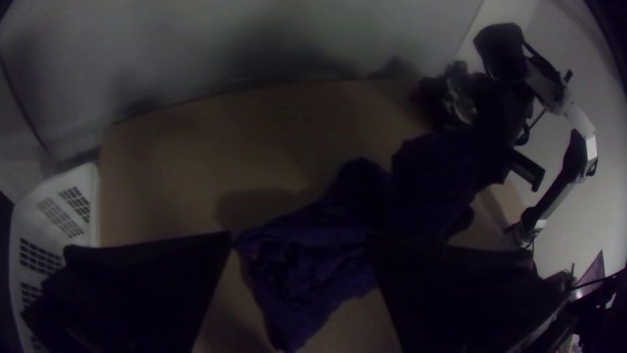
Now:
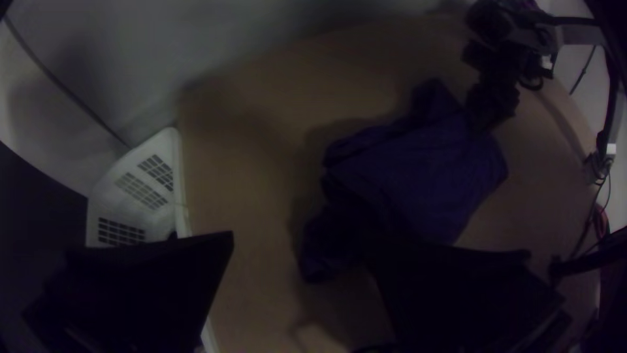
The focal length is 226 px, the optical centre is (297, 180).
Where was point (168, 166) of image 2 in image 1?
[86, 200]
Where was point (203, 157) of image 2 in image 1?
[119, 209]
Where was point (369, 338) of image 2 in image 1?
out of view
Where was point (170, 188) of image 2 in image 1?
[87, 220]
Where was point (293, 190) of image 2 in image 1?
hidden
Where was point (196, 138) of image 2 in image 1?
[115, 184]
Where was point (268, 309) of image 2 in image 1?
out of view
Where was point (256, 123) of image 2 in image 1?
[173, 182]
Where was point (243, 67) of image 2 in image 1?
[173, 110]
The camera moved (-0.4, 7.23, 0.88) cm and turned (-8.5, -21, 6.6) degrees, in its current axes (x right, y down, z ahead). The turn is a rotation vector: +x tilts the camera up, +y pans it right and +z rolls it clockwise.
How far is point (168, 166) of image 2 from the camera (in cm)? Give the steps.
In image 1: (86, 200)
Lens distortion: too large to triangulate
Estimated depth ≈ 54.5 cm
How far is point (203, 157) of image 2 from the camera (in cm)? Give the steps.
In image 1: (119, 209)
Lens distortion: too large to triangulate
Estimated depth ≈ 41.4 cm
